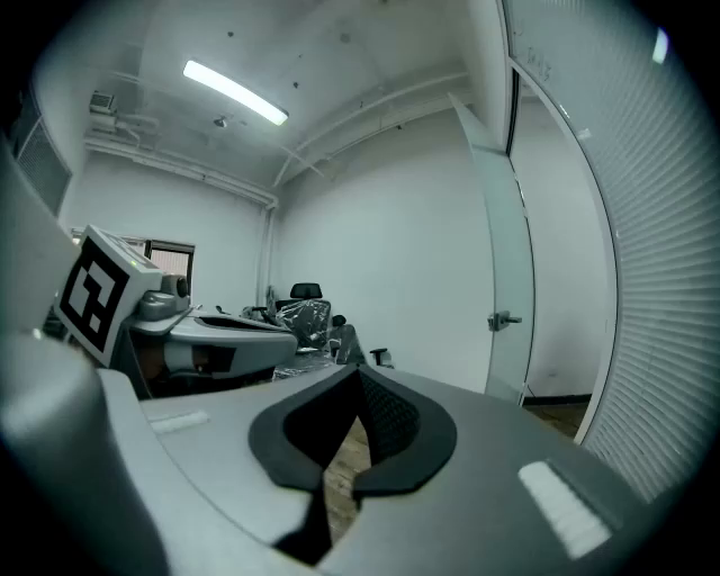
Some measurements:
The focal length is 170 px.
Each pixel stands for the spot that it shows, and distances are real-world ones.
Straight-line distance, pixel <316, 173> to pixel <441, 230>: 2.2 m.
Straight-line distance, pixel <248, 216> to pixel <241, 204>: 0.2 m.
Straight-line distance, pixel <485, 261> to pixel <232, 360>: 1.6 m.
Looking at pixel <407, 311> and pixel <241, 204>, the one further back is pixel <241, 204>.
